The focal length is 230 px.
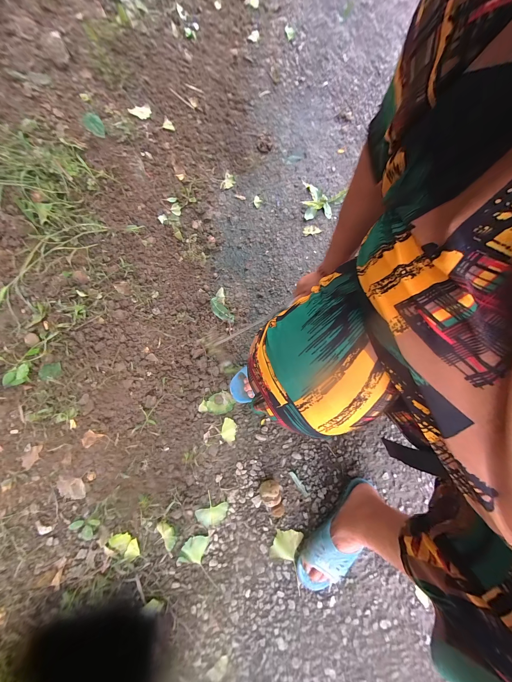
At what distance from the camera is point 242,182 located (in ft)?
2.50

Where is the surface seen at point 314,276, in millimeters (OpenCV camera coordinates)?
(127, -140, 495)

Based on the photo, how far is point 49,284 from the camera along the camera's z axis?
533mm

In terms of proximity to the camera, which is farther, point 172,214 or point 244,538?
point 172,214

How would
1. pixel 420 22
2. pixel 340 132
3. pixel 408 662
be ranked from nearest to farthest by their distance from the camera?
pixel 420 22, pixel 408 662, pixel 340 132

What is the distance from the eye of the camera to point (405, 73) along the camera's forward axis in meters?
0.17

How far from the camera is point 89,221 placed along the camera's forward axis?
58.0 cm

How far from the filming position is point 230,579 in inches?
18.97

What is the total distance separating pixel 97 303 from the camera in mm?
555

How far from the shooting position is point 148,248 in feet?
2.09

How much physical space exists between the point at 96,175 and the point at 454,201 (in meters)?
0.81

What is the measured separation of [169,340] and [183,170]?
0.55m

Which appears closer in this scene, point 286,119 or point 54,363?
point 54,363

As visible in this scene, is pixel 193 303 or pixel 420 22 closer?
pixel 420 22

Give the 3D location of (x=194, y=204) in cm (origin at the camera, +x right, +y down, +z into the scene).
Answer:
(-19.1, -42.4, 70.9)

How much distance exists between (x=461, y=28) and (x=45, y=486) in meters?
0.79

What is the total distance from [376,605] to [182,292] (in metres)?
0.84

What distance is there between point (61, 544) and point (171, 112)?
1214mm

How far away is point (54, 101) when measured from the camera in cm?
60.8

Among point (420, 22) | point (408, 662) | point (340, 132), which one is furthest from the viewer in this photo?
point (340, 132)

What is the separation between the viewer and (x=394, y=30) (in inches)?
39.70

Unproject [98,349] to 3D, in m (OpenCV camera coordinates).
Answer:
(-0.374, 0.020, 0.543)

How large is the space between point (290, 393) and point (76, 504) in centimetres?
57.8
